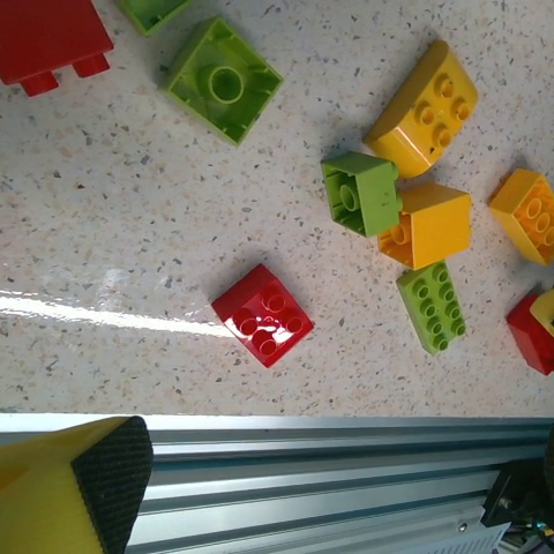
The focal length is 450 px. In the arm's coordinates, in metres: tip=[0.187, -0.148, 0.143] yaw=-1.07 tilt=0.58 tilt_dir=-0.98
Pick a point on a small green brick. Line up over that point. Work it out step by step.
Small green brick: pixel (360, 179)
Where the gripper would land: (183, 249)
Gap right in the picture ~ 0.072 m
Gap up in the picture ~ 0.028 m
Picture right, in the arm's axes = (cos(yaw), sin(yaw)) = (cos(-1.07), sin(-1.07)) = (0.480, -0.877)
Picture up, in the arm's axes = (-sin(yaw), cos(yaw)) = (0.877, 0.480)
Move = gap right * picture right + gap up * picture up = 0.072 * (0.480, -0.877) + 0.028 * (0.877, 0.480) = (0.059, -0.050) m
Goal = tip + move = (0.187, -0.148) + (0.059, -0.050) = (0.246, -0.198) m
Distance to move = sqrt(0.059**2 + (-0.050)**2) = 0.077 m
Lined up already (within 0.02 m)? 0.077 >= 0.02, so no
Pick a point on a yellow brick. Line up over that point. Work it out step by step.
Yellow brick: pixel (429, 109)
Where the gripper would land: (183, 249)
Gap right in the picture ~ 0.115 m
Gap up in the picture ~ 0.054 m
Picture right, in the arm's axes = (cos(yaw), sin(yaw)) = (cos(-1.07), sin(-1.07)) = (0.480, -0.877)
Picture up, in the arm's axes = (-sin(yaw), cos(yaw)) = (0.877, 0.480)
Move = gap right * picture right + gap up * picture up = 0.115 * (0.480, -0.877) + 0.054 * (0.877, 0.480) = (0.103, -0.075) m
Goal = tip + move = (0.187, -0.148) + (0.103, -0.075) = (0.290, -0.223) m
Distance to move = sqrt(0.103**2 + (-0.075)**2) = 0.127 m
Lined up already (within 0.02 m)? 0.127 >= 0.02, so no
